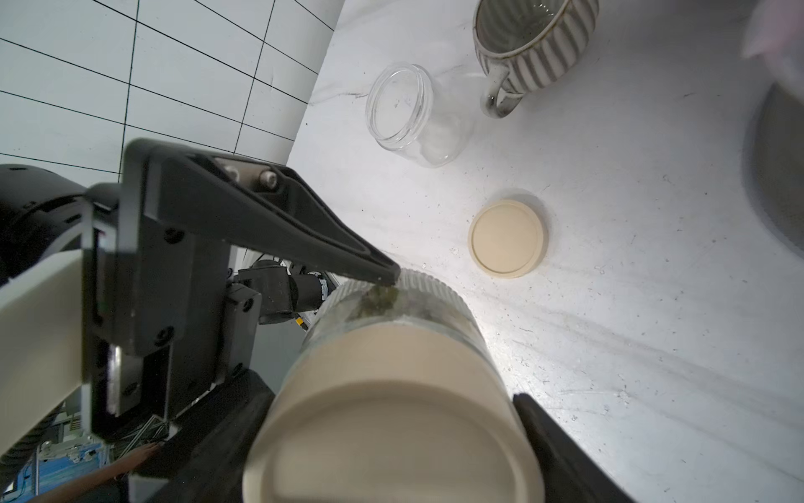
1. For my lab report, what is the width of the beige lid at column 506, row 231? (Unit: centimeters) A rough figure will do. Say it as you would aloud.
eight centimetres
